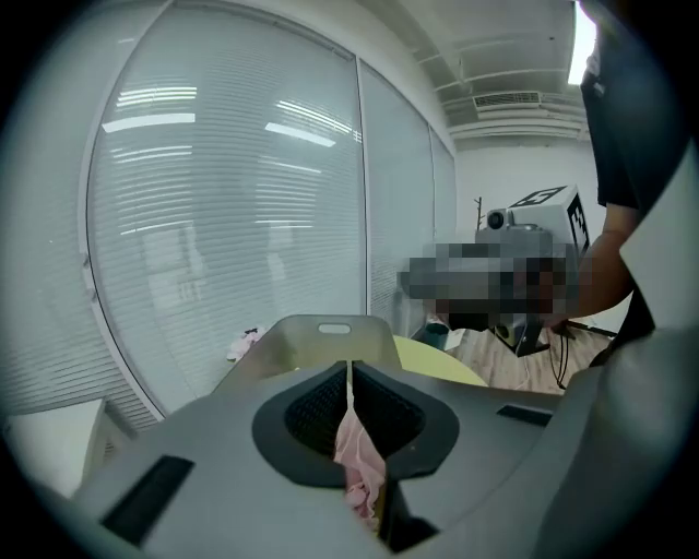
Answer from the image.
<question>So which is further, the basket located at 327,334 or the point at 321,278? Answer unknown if you can't see it.</question>
<answer>The point at 321,278.</answer>
<question>Between the point at 488,345 and the point at 449,144, how far is it?</question>
<answer>2745 mm.</answer>
